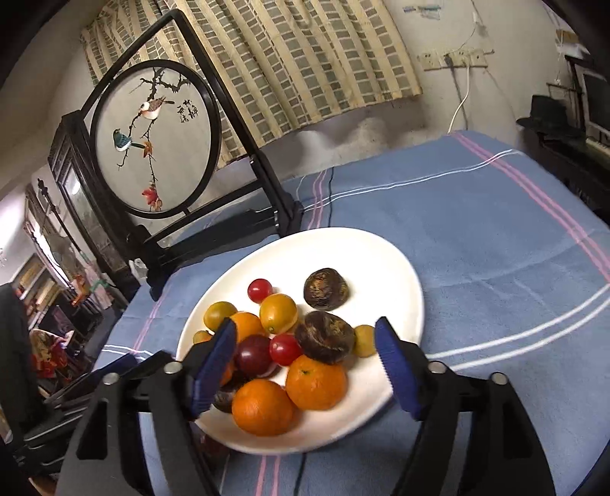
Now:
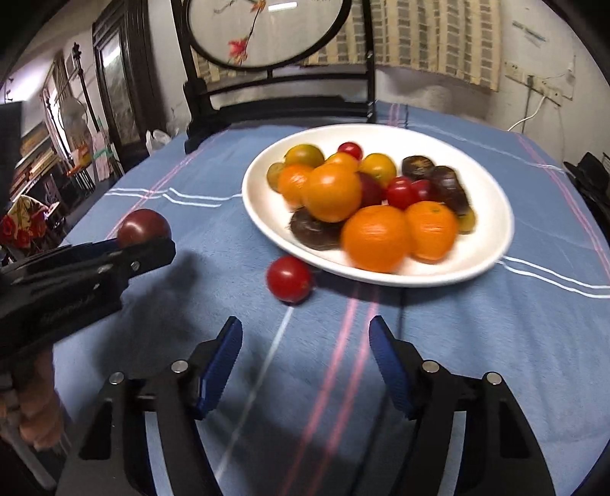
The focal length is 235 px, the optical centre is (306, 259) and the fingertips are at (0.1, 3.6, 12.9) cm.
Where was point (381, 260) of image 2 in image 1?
[269, 432]
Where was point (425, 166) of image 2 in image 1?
[321, 287]
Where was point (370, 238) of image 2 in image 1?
[247, 422]
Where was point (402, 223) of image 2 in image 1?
[277, 394]
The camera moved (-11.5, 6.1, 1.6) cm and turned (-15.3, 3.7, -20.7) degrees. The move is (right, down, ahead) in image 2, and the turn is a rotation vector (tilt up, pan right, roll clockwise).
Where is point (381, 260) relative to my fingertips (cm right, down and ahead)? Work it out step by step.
Match in image 1: (269, 432)
Lens distortion: too large to triangulate
Depth by eye ≈ 13.2 cm
Right of the camera ≈ 4.4 cm
Down from the camera ≈ 0.0 cm
Offset = (right, down, depth) − fingertips = (4.4, 0.0, 13.2) − (0.1, 3.6, 12.9) = (4.3, -3.6, 0.3) cm
If I closed now, would that point be between the fingertips? no
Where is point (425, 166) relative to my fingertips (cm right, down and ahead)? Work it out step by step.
Match in image 1: (321, 287)
Lens distortion: too large to triangulate
Depth by eye ≈ 20.0 cm
Right of the camera ≈ 11.9 cm
Down from the camera ≈ -9.3 cm
Offset = (right, down, depth) − fingertips = (11.9, -9.3, 20.0) − (0.1, 3.6, 12.9) = (11.8, -12.9, 7.1) cm
If I closed now, would that point be between the fingertips? no
